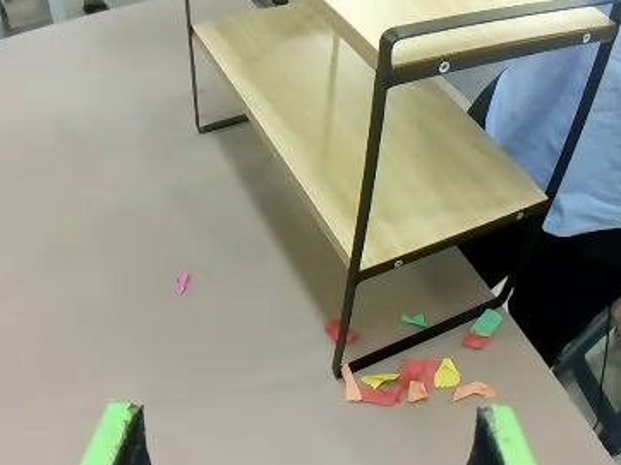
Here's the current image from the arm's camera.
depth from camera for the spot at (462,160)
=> approximately 50.5 cm
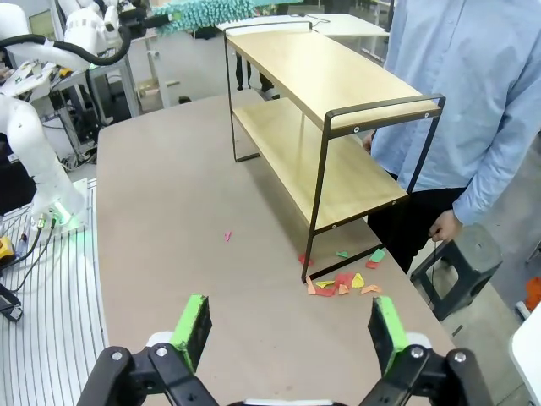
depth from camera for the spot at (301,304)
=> approximately 53.1 cm
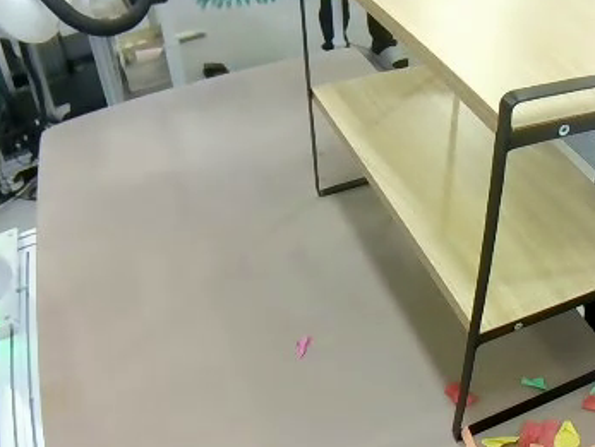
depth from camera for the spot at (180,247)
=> approximately 82.3 cm
